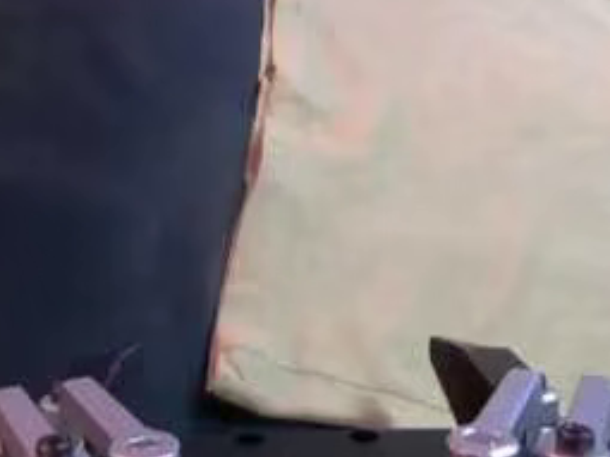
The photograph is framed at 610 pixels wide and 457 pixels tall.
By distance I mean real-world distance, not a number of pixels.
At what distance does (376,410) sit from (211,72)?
180mm

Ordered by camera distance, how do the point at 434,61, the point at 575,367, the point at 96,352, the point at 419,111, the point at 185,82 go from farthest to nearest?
the point at 434,61, the point at 419,111, the point at 185,82, the point at 575,367, the point at 96,352

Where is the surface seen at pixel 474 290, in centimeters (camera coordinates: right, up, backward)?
(6.3, -2.3, -29.9)

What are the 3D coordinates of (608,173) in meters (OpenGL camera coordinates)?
(0.151, 0.028, -0.401)

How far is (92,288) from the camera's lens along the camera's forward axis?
243 mm

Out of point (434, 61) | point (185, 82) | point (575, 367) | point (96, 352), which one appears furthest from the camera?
point (434, 61)

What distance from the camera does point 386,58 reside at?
41.6 centimetres

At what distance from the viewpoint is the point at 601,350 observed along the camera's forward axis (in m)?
0.298

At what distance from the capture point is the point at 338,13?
43.7 centimetres

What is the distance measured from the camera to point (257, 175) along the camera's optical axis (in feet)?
1.014

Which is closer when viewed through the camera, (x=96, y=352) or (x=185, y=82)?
(x=96, y=352)

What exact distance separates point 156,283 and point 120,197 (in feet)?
0.134

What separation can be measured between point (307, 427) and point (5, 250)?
0.351 feet

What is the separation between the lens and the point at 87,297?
9.44 inches

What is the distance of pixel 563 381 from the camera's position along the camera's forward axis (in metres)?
0.281

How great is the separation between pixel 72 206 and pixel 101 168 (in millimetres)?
25

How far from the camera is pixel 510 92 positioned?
0.435m

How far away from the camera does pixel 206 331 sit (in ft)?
0.809

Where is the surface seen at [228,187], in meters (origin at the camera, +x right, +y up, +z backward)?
(-0.030, 0.016, -0.300)

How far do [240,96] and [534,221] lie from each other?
0.139 m

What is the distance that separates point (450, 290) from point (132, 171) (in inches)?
4.94

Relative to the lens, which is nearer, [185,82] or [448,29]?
[185,82]

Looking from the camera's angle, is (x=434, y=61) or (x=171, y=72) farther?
(x=434, y=61)
